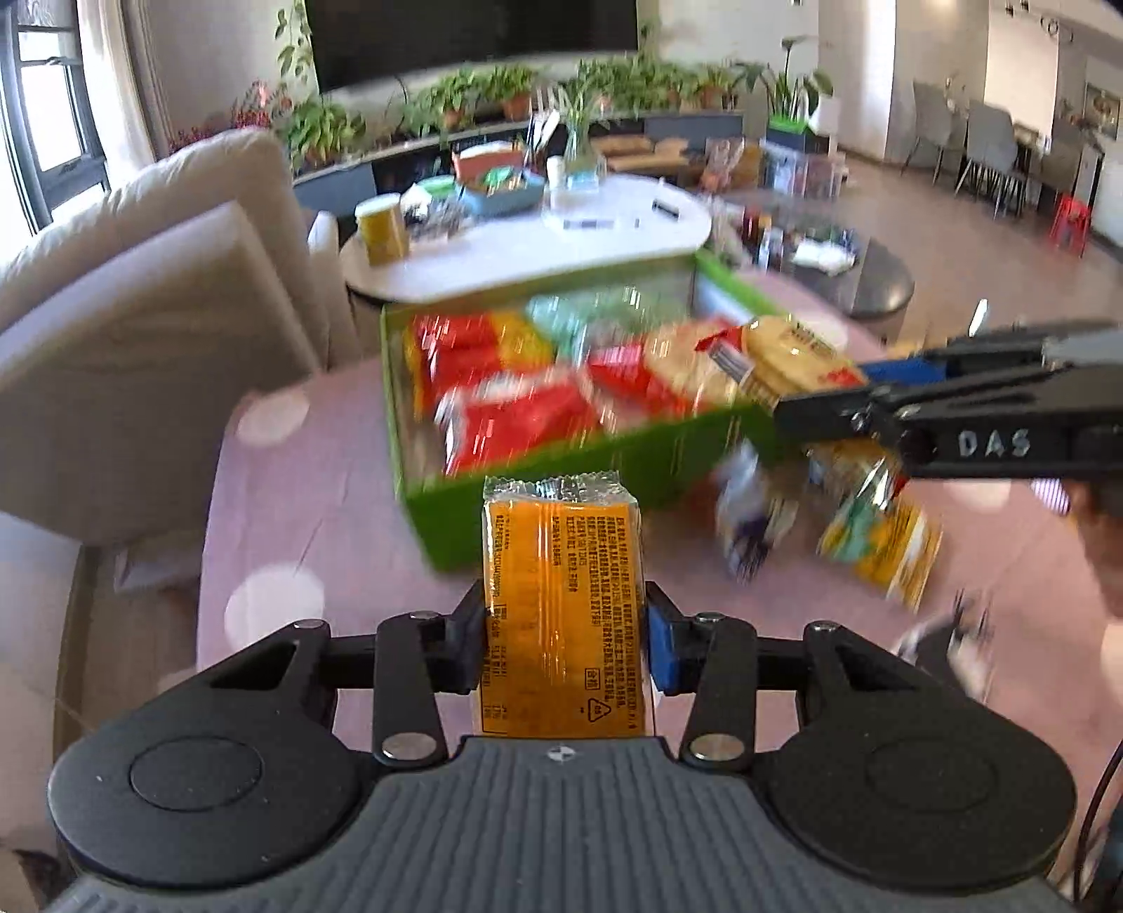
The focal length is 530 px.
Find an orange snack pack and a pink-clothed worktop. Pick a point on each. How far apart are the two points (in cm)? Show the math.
Orange snack pack: pixel (561, 611), depth: about 12.9 cm
Pink-clothed worktop: pixel (316, 491), depth: about 34.4 cm
Gap across the image: about 17.4 cm
Depth gap = 34.4 - 12.9 = 21.5 cm
Total distance = sqrt(gap across the image^2 + depth gap^2) = sqrt(17.4^2 + 21.5^2) = 27.7 cm
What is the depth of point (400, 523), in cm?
32.0
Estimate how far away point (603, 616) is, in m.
0.129
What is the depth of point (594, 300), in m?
0.382
